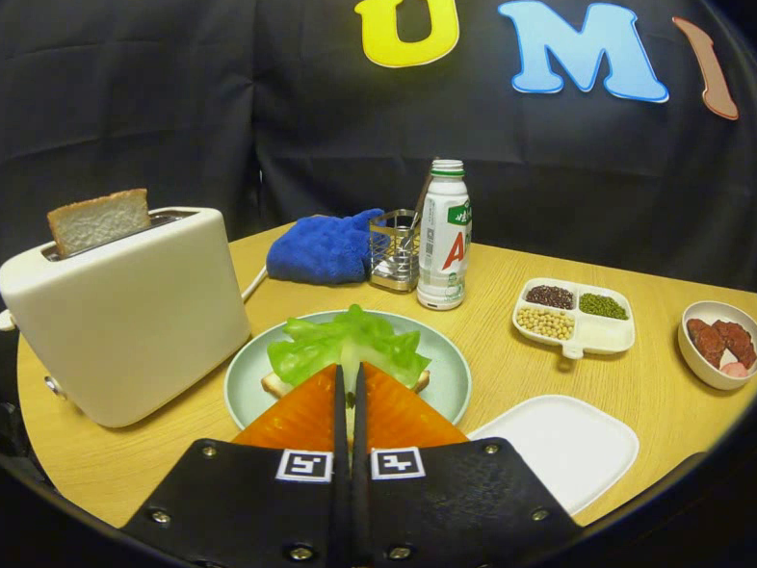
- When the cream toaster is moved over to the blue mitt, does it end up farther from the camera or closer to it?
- farther
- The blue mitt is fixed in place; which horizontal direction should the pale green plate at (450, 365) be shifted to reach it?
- left
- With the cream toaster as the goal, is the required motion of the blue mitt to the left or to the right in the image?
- left
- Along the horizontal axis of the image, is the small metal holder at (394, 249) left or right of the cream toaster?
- right
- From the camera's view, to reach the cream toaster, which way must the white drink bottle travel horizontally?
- left
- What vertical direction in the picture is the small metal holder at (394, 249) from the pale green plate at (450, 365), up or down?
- up
